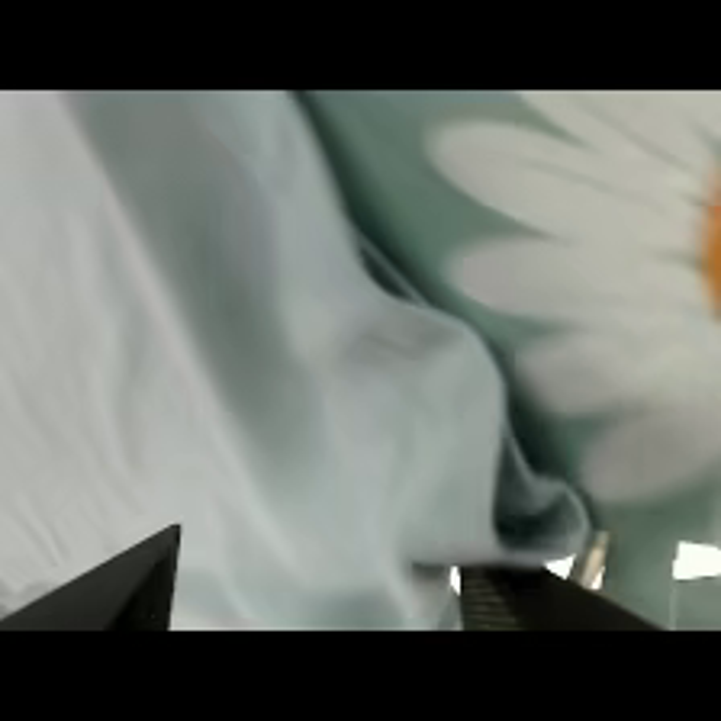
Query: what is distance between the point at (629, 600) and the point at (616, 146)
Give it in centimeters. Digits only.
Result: 10.1
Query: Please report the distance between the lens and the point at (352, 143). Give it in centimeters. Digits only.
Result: 14.5
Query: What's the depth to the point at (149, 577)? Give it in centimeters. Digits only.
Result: 16.5
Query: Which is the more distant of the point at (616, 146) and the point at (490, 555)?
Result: point at (490, 555)
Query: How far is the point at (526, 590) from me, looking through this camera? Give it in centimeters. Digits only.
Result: 15.3
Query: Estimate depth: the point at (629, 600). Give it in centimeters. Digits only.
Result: 16.7
